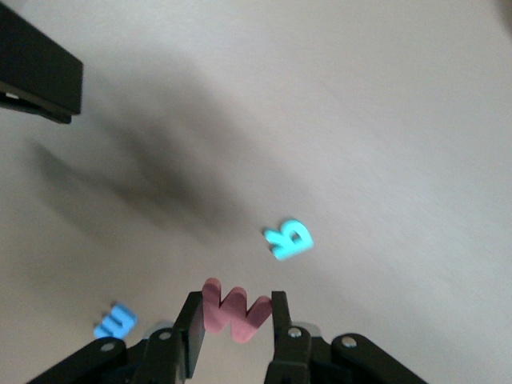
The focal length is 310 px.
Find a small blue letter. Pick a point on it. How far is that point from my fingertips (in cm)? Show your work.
Where the fingertips would meet: pixel (237, 306), depth ≈ 16.4 cm
Small blue letter: pixel (294, 240), depth ≈ 26.4 cm
Ahead = object depth - fingertip depth = 26.4 - 16.4 = 10.0 cm
Right of the fingertips ≈ 4.2 cm
Down from the fingertips ≈ -2.0 cm
Distance = sqrt(ahead^2 + right^2 + down^2) = sqrt(10.0^2 + 4.2^2 + (-2.0)^2) = 11.0 cm
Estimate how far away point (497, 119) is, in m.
0.247
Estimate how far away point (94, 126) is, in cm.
25.9
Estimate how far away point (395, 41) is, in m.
0.240
